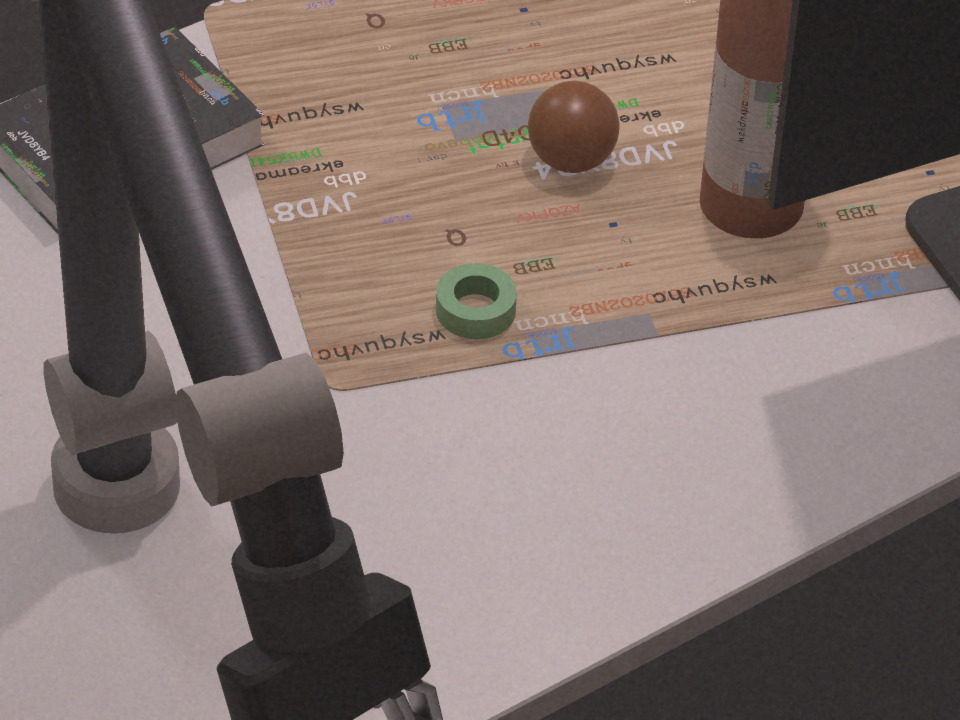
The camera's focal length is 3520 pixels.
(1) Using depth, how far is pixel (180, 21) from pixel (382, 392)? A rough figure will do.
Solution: 1.3 m
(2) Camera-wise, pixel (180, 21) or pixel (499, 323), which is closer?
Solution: pixel (499, 323)
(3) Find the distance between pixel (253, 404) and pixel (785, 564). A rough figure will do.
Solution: 0.6 m
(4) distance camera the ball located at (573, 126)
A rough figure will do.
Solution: 2.5 m
